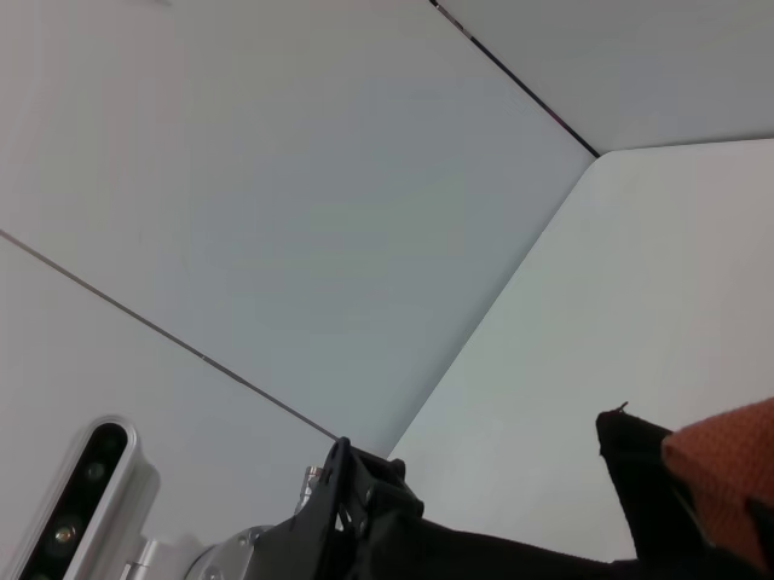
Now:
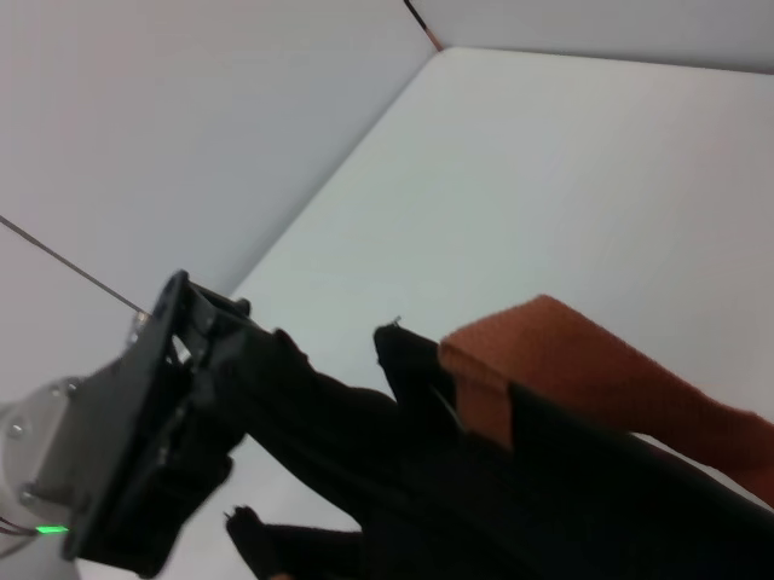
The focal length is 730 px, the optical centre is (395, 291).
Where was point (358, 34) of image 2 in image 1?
[512, 156]
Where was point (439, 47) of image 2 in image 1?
[596, 155]
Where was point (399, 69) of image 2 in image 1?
[557, 181]
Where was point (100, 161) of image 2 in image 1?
[291, 303]
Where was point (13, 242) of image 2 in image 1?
[223, 382]
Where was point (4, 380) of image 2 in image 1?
[219, 509]
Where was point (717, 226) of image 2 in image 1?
out of view
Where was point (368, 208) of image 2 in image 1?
[536, 318]
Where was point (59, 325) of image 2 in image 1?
[264, 455]
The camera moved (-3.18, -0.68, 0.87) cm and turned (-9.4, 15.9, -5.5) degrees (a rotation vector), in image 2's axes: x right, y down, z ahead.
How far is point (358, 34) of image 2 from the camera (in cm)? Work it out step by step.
In image 1: (512, 156)
Lens distortion: small
Corrected for the turn = (512, 156) rotated by (9.4, -15.9, 5.5) degrees = (327, 31)
Parallax in x = 327 - 358 = -31 px
Pixels from centre = 327 - 395 = -68 px
Depth = (focal length · move right - pixels from centre · move ahead) / parallax = (730 · (-3.18) - (-68) · 0.87) / (-31) = (-2321.4 - (-59.16)) / (-31) = -2262.24 / (-31) = 73.0 cm
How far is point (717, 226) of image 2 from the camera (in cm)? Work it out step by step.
In image 1: out of view, so can't triangulate
Estimated depth ≈ 43.8 cm
